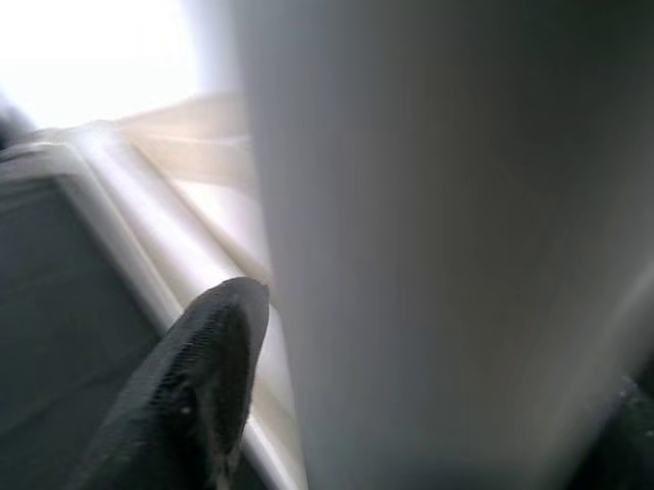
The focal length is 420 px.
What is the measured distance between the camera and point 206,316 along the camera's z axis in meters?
0.075

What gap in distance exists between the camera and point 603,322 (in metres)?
0.102

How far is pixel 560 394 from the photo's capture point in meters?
0.084

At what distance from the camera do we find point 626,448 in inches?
2.71

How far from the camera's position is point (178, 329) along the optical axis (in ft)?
0.233

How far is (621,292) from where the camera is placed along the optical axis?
125mm

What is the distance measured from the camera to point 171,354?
65 mm

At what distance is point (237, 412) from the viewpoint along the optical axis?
0.258 ft

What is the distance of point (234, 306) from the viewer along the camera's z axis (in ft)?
0.265
